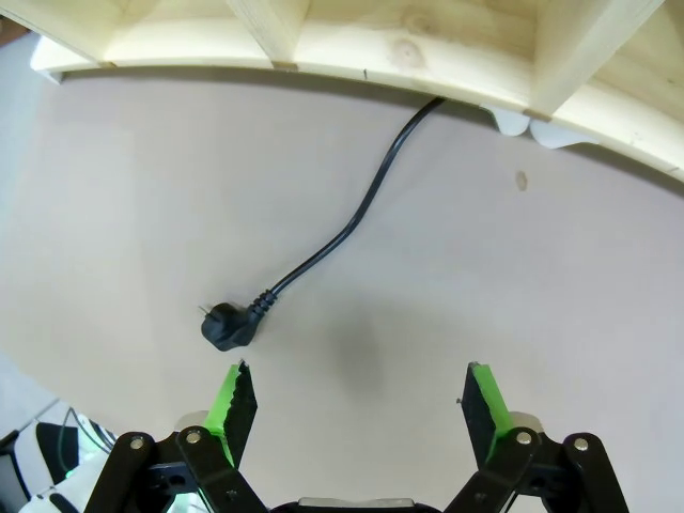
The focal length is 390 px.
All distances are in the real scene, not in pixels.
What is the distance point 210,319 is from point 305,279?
8.6 centimetres

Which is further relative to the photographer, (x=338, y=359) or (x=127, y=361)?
(x=127, y=361)

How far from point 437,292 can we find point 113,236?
32.4cm

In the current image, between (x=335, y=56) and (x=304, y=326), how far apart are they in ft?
0.706

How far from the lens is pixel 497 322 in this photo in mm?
296

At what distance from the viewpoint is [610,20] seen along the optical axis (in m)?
0.114

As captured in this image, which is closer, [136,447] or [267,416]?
[136,447]

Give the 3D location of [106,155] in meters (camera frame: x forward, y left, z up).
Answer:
(0.357, 0.258, 0.119)

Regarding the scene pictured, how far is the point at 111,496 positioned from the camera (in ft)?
0.221

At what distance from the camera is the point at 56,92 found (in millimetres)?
374

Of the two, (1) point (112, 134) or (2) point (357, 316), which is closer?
(2) point (357, 316)

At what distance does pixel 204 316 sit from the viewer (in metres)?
0.338

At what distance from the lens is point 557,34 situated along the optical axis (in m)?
0.173

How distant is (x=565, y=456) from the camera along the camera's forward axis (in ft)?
0.255

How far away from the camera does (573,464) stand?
0.241ft

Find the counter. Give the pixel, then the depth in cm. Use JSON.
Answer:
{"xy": [533, 298], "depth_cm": 29.1}

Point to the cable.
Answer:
(354,224)

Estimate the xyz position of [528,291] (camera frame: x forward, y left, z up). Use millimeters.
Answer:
(292, -152, -22)

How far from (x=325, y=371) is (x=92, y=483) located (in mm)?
434
